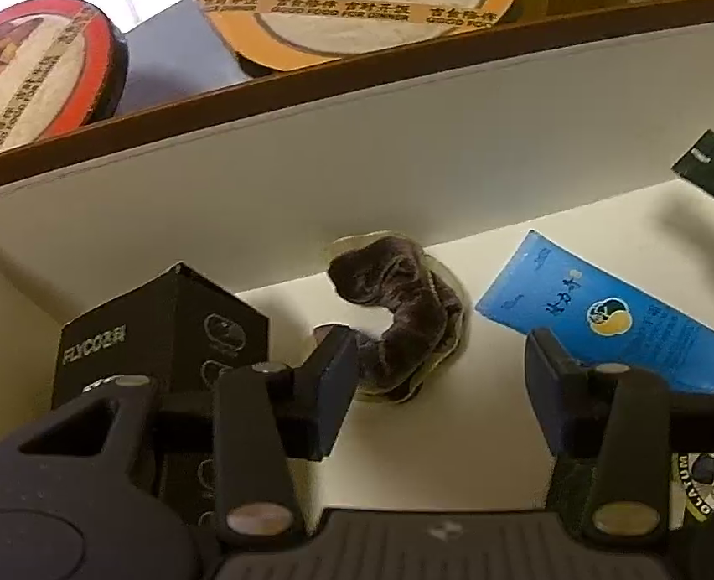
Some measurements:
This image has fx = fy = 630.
Input: What's the range from the camera to the spot at (153, 311)? [meters]
Output: 0.20
Input: Looking from the camera, how much further away is the spot at (497, 106) than the spot at (264, 495)? [meters]
Output: 0.13
Input: Please report the distance between the lens and the spot at (370, 372). [meters]
Output: 0.22
Input: Which is the closer of the two, the spot at (569, 305) or the spot at (121, 346)?
Output: spot at (121, 346)
Input: What is the distance between the camera and the spot at (89, 106)? [meters]
Output: 0.22
Input: how far apart the spot at (121, 346) and the spot at (497, 106)
[meters]
Output: 0.15
